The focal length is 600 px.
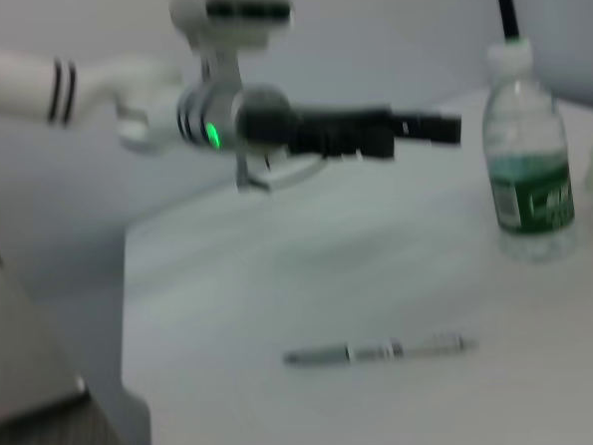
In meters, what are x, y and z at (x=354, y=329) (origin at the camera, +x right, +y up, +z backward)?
(0.047, -0.087, -0.490)

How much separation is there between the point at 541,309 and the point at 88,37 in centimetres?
62.2

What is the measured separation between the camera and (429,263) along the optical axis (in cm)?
54.5

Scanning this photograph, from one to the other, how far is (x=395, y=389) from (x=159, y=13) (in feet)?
1.918

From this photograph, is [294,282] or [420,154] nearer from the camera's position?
[294,282]

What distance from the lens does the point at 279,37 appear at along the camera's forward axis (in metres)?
0.835

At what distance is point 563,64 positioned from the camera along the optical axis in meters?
0.820

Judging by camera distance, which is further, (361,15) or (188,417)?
(361,15)

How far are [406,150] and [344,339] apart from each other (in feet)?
1.272

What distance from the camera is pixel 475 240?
556 mm

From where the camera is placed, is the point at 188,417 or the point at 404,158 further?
the point at 404,158

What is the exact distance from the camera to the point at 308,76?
2.854 feet

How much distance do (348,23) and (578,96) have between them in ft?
1.068

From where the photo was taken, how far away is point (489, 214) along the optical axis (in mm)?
591

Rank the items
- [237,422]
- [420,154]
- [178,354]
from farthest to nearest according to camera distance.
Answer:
[420,154] > [178,354] > [237,422]

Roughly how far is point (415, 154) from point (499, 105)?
32.7cm

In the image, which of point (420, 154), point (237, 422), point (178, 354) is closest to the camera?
point (237, 422)

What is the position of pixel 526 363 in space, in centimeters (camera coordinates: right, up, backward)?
(15.2, -9.4, -40.3)

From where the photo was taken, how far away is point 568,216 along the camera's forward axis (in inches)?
18.82

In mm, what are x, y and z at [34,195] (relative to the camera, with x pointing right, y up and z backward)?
(-350, 37, -814)

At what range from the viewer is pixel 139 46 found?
31.08 inches

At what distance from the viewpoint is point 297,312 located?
1.763ft

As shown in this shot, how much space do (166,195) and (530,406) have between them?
2.028 ft
